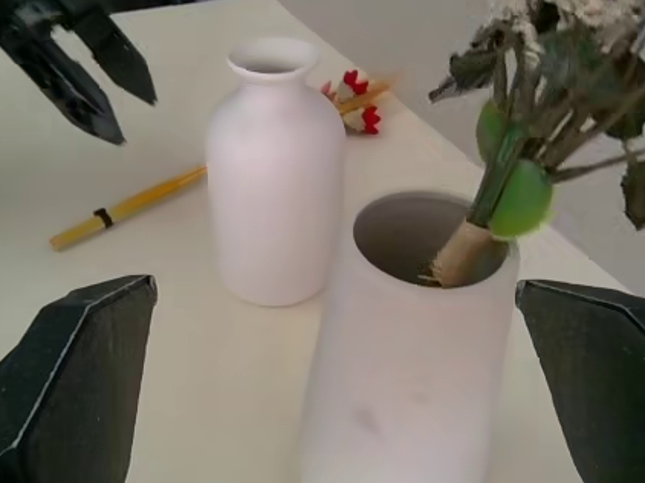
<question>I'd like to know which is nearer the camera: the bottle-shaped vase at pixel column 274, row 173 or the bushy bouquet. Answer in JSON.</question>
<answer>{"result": "bushy bouquet"}</answer>
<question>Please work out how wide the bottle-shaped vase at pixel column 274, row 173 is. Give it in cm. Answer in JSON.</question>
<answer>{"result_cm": 7.3}</answer>
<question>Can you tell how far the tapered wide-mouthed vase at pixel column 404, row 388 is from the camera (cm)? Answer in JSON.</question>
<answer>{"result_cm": 19.9}</answer>
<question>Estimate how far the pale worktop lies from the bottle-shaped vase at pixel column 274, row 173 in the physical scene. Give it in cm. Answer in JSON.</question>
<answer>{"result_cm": 26.7}</answer>
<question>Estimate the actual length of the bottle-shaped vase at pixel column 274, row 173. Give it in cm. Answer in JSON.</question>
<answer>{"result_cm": 15.1}</answer>
